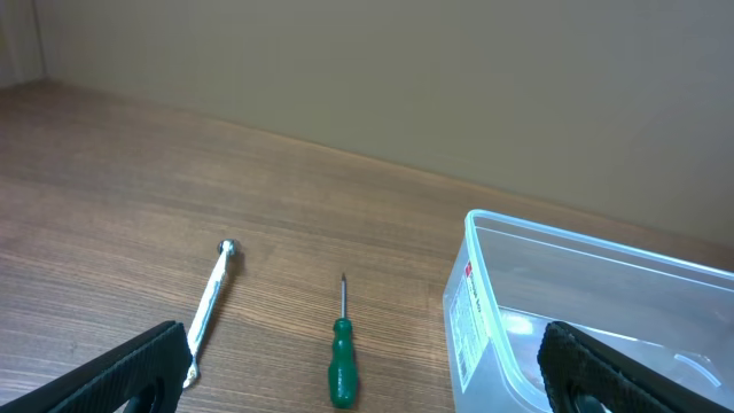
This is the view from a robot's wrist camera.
If paint floods the photo upward from the bottom, does the silver wrench located at (227,246) stay clear of it longer than the screwdriver located at (342,367)? Answer: yes
If a cover slid in from the right edge of the image, would the silver wrench located at (227,246) be hidden after or before the screwdriver located at (342,367)? Answer: after
To bring the silver wrench located at (227,246) toward the screwdriver located at (342,367), should the gripper drag it leftward in the image? Answer: no
